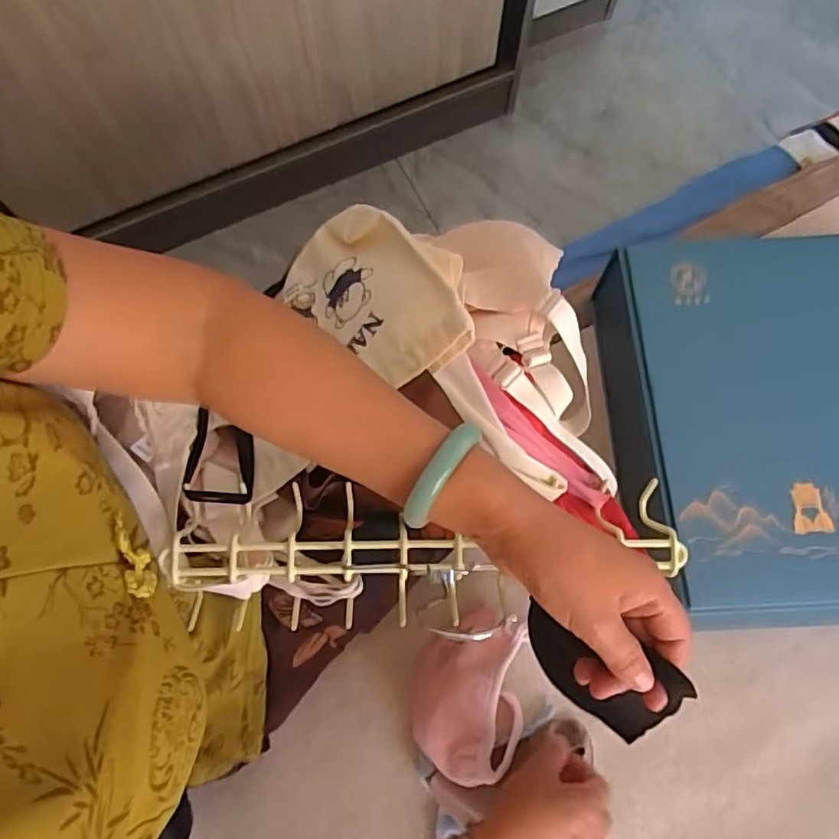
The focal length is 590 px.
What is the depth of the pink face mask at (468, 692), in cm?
50.5
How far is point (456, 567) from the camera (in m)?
0.39
